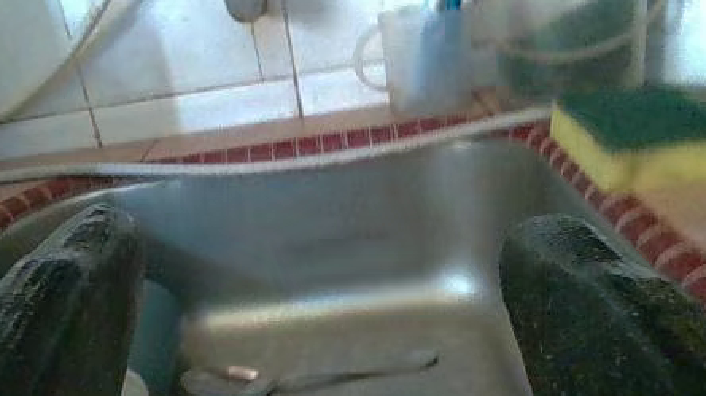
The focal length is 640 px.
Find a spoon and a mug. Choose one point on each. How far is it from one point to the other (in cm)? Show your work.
Spoon: pixel (232, 387), depth: about 49.2 cm
Mug: pixel (148, 380), depth: about 45.3 cm
Gap in the image plane: about 6.0 cm
Depth gap = 49.2 - 45.3 = 3.9 cm
Total distance = sqrt(gap in the image plane^2 + depth gap^2) = sqrt(6.0^2 + 3.9^2) = 7.2 cm
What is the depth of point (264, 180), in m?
0.50
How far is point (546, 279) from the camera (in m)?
0.09
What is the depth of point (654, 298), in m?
0.07
